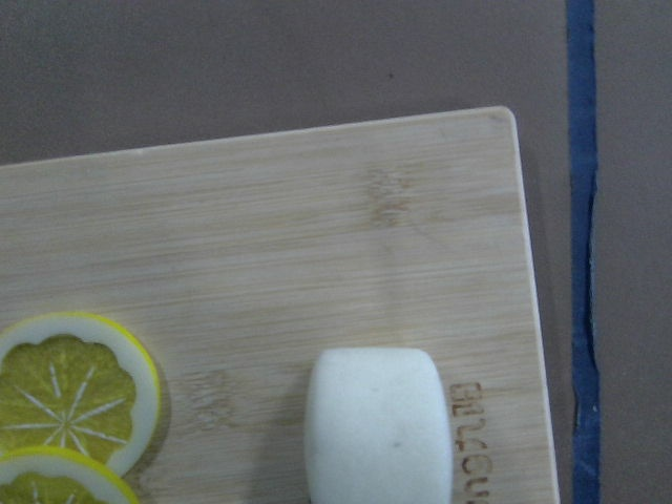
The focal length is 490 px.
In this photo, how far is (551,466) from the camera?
15.5cm

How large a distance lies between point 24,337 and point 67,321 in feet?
0.047

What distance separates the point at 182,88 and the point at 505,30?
0.372 ft

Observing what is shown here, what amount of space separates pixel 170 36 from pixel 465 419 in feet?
0.529

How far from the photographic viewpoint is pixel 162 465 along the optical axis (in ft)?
0.507

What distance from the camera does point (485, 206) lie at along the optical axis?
6.12 inches

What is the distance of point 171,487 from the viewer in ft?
0.508

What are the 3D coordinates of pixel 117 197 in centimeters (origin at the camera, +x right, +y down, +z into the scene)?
(-7.0, -1.8, 15.6)

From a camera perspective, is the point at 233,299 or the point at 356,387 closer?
the point at 356,387

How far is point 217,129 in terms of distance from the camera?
167mm

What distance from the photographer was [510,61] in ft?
0.555

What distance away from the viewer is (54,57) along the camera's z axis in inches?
6.56

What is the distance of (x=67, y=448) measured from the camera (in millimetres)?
152

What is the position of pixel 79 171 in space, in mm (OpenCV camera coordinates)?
(-82, -27, 156)

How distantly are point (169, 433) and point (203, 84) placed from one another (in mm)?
116

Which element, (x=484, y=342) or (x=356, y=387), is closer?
(x=356, y=387)

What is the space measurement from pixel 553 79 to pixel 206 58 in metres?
0.120

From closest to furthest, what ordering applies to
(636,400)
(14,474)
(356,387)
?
(356,387)
(14,474)
(636,400)

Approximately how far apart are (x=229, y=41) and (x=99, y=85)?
0.047 meters

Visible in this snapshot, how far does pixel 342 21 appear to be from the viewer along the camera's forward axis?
0.169 metres

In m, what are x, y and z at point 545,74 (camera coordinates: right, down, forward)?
(0.073, -0.063, 0.170)

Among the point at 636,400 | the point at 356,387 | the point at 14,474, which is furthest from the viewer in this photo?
the point at 636,400

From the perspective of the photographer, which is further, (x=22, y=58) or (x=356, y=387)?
(x=22, y=58)
